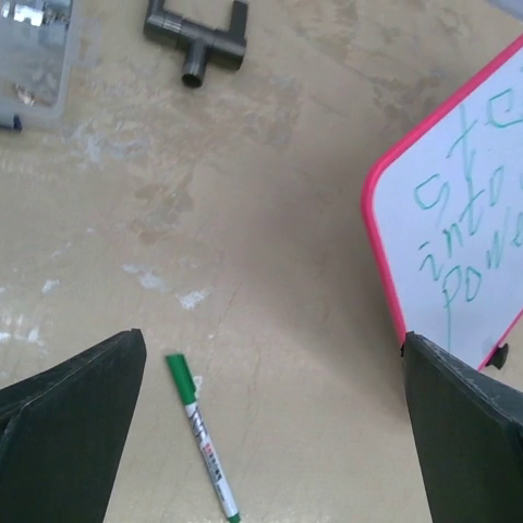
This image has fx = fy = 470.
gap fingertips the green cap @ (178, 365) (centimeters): 24
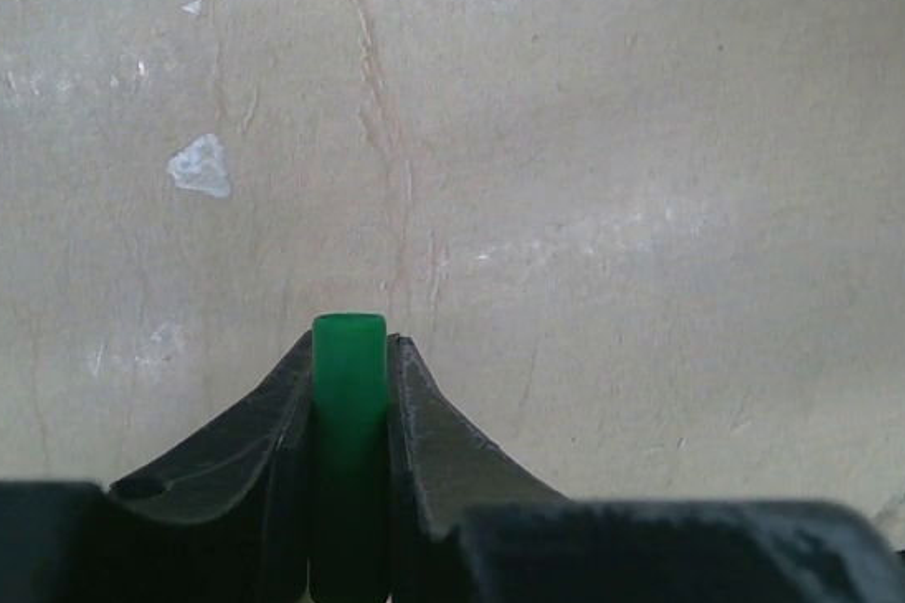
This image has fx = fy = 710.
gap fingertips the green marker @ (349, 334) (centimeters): 5
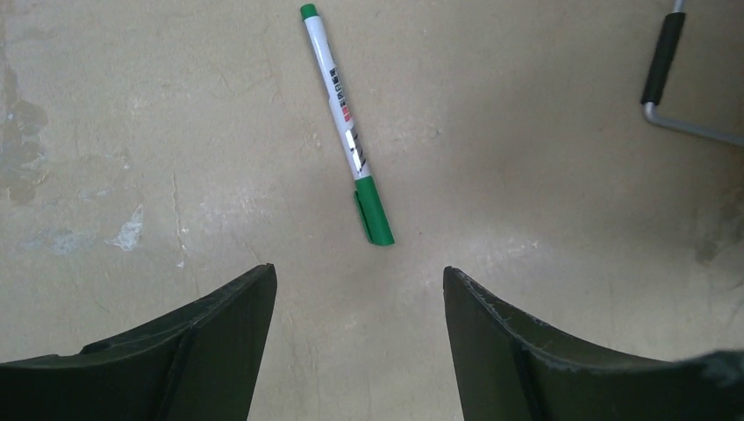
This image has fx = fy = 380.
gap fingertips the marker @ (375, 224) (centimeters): 7
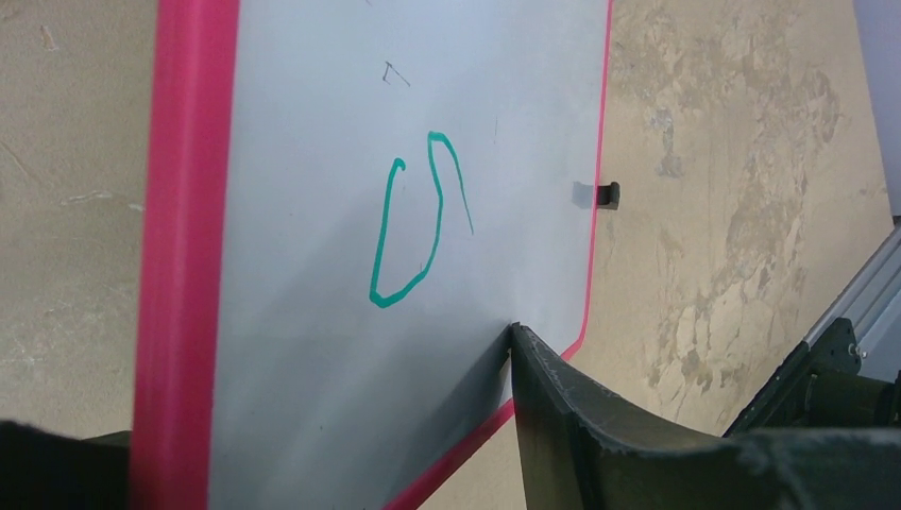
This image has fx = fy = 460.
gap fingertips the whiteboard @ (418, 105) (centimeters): 7
